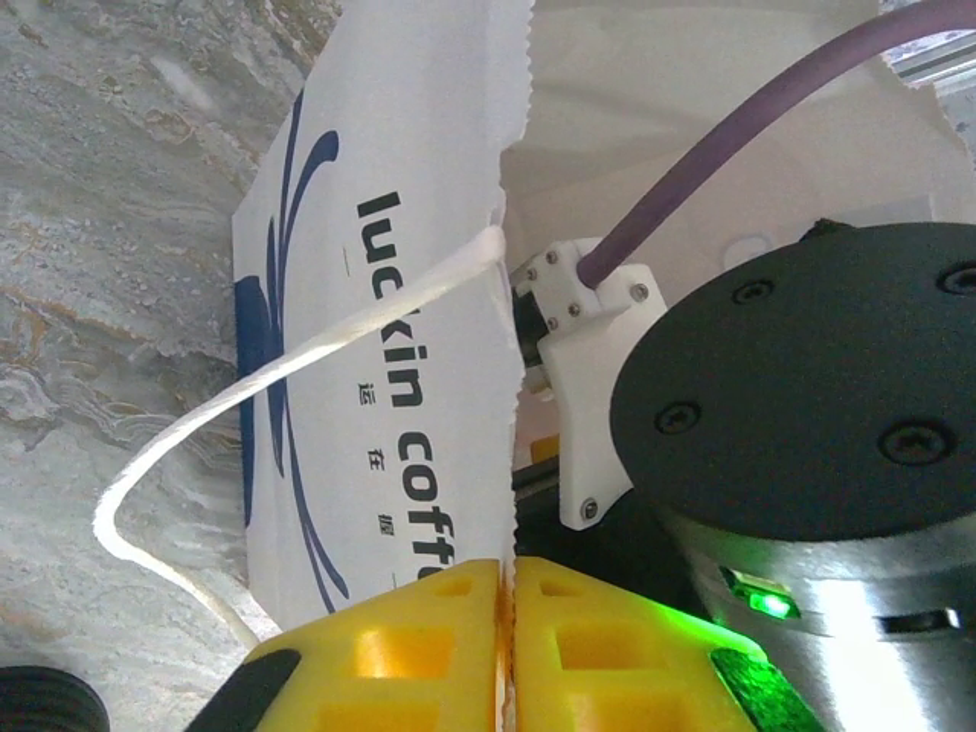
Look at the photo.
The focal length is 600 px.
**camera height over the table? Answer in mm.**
349 millimeters

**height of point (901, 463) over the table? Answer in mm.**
325 millimeters

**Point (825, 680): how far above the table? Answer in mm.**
312 millimeters

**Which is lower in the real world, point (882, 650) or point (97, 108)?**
point (97, 108)

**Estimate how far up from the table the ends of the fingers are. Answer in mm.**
275 millimeters

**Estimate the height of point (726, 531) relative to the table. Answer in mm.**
311 millimeters

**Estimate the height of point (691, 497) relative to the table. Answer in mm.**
305 millimeters

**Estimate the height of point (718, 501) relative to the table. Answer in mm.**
309 millimeters

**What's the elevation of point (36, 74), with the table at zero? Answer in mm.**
0 millimeters

